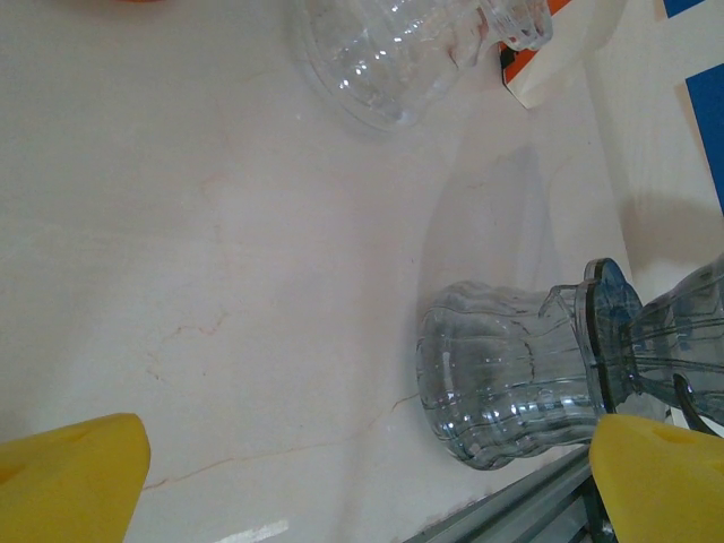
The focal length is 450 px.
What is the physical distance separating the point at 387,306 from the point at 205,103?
13.5 cm

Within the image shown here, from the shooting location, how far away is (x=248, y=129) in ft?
0.667

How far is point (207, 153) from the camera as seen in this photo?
7.27 inches

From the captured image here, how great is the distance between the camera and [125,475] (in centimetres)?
8.7

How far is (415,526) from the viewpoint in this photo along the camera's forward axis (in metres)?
0.227

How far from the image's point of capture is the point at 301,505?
181 mm

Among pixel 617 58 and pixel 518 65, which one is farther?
pixel 617 58

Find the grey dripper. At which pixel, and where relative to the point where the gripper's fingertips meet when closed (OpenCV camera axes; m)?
(509,379), offset (0.068, 0.017, 0.116)

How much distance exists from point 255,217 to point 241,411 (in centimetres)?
8.1

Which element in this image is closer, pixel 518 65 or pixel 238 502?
pixel 238 502

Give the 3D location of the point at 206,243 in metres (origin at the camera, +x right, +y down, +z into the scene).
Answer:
(-0.062, -0.011, 0.176)

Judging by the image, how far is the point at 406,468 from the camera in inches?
9.07

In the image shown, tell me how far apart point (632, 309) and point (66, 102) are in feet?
0.870

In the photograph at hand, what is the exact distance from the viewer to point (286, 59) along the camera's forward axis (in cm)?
23.1

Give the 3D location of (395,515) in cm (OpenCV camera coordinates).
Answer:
(1.6, 12.1, 21.8)

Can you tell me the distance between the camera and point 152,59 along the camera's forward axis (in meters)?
0.175

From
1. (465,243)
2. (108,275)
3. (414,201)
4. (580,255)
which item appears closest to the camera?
(108,275)

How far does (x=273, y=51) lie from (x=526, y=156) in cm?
31.9
